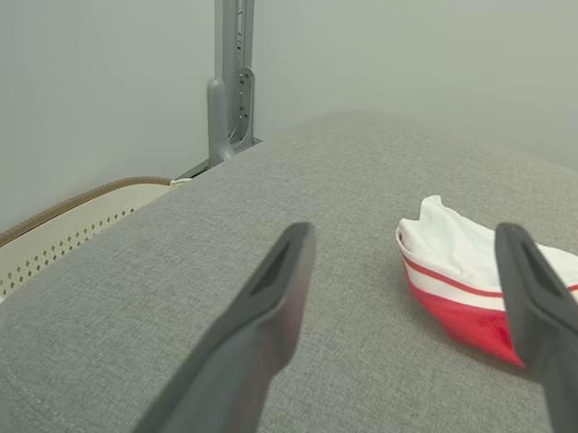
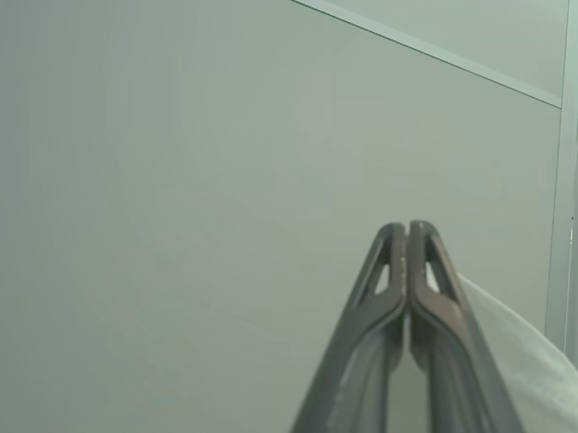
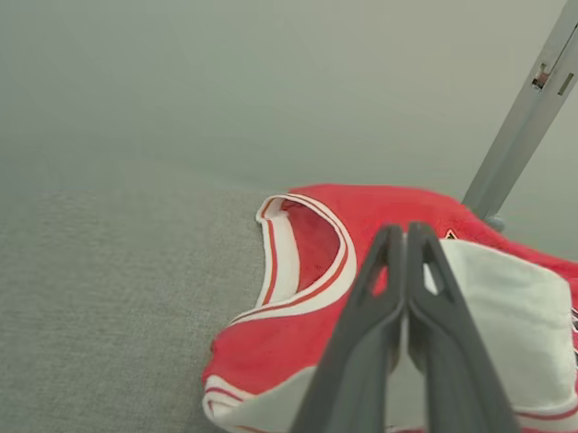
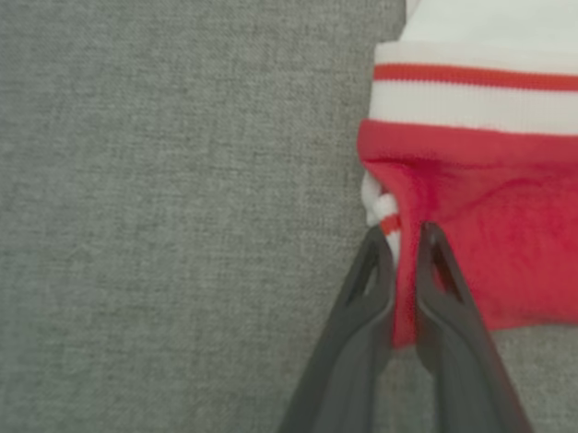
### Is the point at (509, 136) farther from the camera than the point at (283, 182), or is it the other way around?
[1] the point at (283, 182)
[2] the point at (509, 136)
1

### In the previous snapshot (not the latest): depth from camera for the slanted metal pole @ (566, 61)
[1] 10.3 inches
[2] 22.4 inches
2

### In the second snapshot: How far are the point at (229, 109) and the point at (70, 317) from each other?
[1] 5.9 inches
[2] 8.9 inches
2

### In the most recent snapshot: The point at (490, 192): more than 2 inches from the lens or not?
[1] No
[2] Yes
2

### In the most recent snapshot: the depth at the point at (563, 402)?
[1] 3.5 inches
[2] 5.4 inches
1

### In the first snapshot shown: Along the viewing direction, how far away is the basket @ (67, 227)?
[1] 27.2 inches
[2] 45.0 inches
1

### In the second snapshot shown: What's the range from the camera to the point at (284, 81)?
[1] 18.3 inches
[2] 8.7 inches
1

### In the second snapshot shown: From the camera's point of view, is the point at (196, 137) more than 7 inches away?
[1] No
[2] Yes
2

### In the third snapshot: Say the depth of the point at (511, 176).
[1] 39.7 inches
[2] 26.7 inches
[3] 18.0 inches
2

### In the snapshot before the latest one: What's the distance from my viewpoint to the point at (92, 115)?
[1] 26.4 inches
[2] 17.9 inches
1

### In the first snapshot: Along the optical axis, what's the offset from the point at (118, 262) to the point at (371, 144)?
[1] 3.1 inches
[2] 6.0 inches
2

